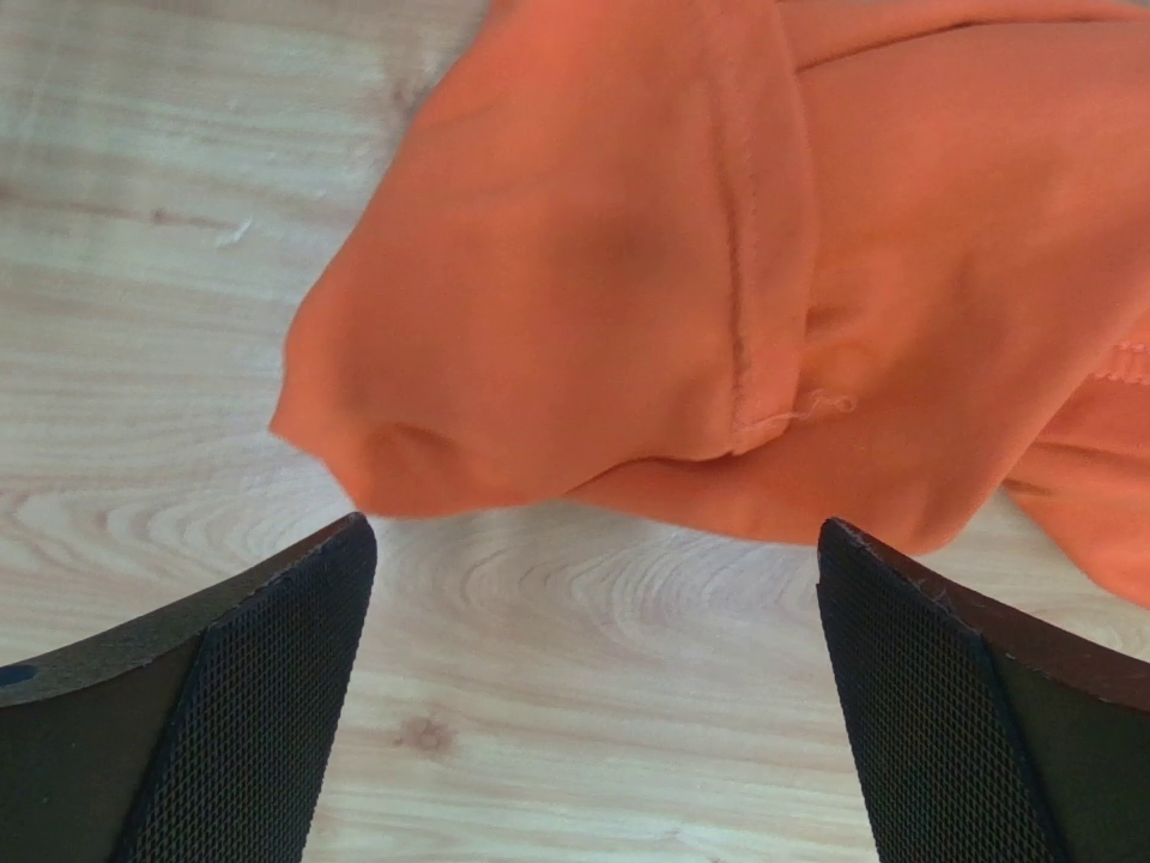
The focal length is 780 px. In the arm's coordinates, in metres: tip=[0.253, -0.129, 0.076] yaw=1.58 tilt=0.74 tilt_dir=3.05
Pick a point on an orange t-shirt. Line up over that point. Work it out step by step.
Orange t-shirt: at (721, 271)
Spot straight below the gripper: (578, 491)
Error right in the image ≈ 0.031 m
Error up in the image ≈ 0.054 m
Image right, in the arm's axes = (cos(yaw), sin(yaw)) = (cos(1.58), sin(1.58)) = (-0.009, 1.000)
Image up, in the arm's axes = (-sin(yaw), cos(yaw)) = (-1.000, -0.009)
Move = error right · image right + error up · image up = 0.031 · (-0.009, 1.000) + 0.054 · (-1.000, -0.009) = (-0.054, 0.031) m
Target = tip + move = (0.253, -0.129) + (-0.054, 0.031) = (0.199, -0.098) m
Length of the move = √((-0.054)² + 0.031²) = 0.062 m
Lined up already (within 0.02 m)? 0.062 ≥ 0.02, so no
